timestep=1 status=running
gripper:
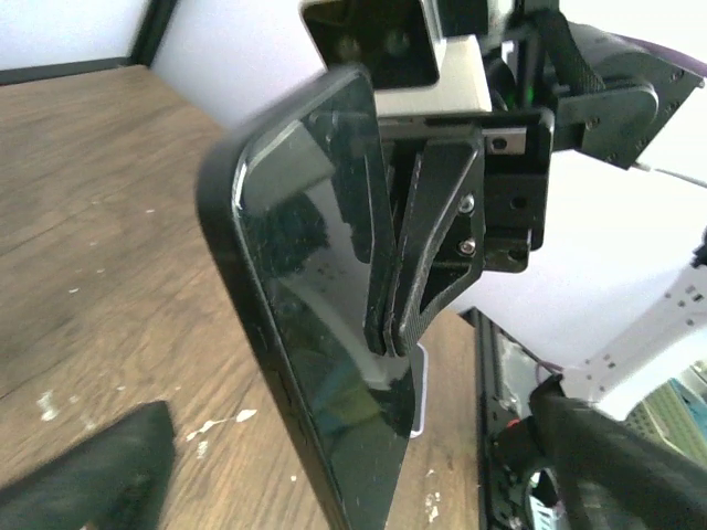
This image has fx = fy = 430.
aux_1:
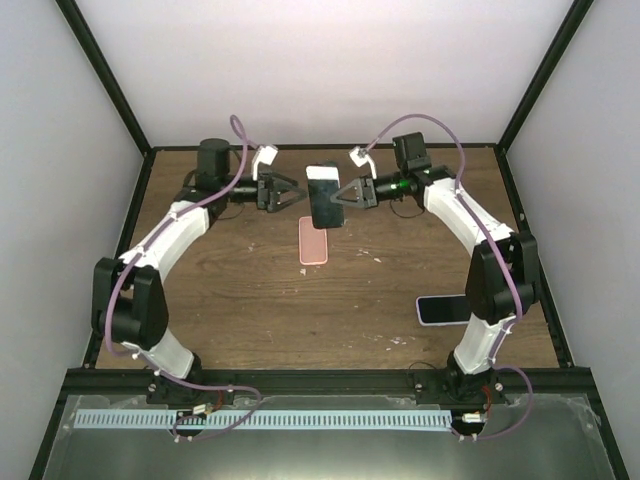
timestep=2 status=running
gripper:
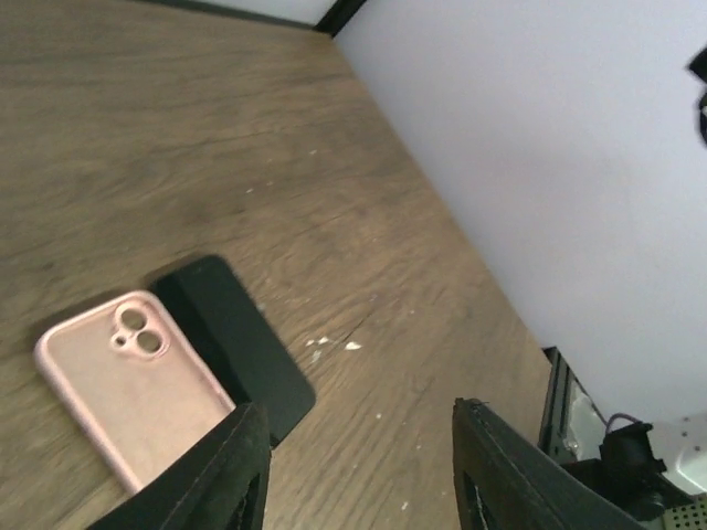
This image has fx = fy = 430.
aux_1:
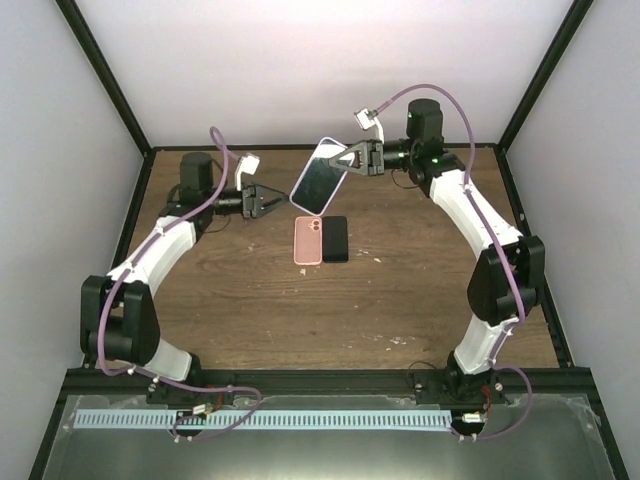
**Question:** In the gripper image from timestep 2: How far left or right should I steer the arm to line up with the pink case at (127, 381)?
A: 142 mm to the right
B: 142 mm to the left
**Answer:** B

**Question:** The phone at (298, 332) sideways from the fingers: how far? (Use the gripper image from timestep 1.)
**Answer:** 13 mm to the left

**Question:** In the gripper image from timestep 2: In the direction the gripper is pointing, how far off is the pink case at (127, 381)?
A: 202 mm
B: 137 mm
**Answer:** B

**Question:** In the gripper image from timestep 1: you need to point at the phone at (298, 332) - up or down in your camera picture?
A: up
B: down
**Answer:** A

